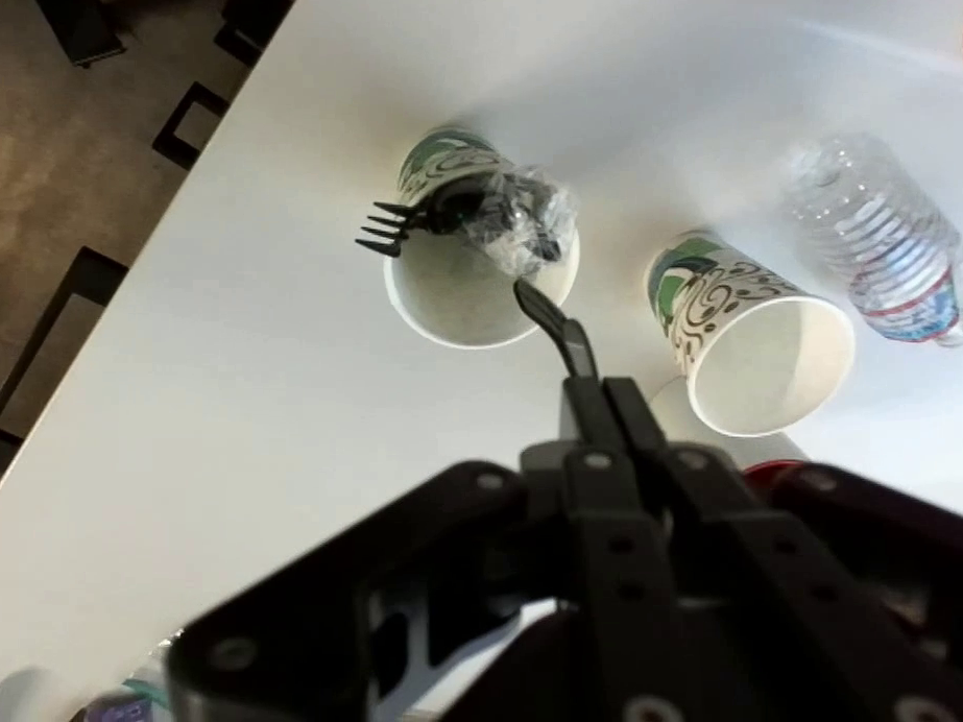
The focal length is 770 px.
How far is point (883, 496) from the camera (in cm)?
11.7
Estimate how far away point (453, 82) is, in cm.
41.2
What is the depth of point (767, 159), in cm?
46.1
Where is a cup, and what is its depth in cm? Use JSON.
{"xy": [761, 337], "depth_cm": 44.2}
